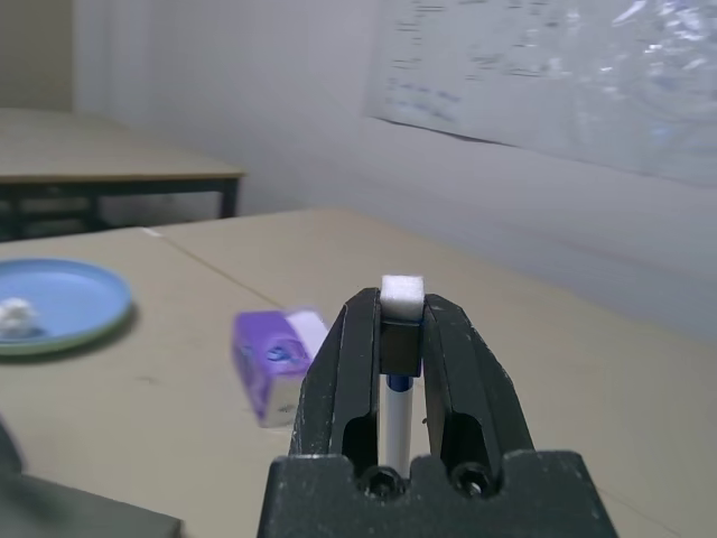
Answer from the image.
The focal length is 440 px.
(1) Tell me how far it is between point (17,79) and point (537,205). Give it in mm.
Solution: 2736 mm
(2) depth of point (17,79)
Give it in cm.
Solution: 237.9 cm
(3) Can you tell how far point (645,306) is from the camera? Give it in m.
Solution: 1.232 m
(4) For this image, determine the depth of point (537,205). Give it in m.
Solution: 1.368 m
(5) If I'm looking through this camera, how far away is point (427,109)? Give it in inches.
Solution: 60.3 in
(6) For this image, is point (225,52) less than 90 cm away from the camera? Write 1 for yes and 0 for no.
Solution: 0
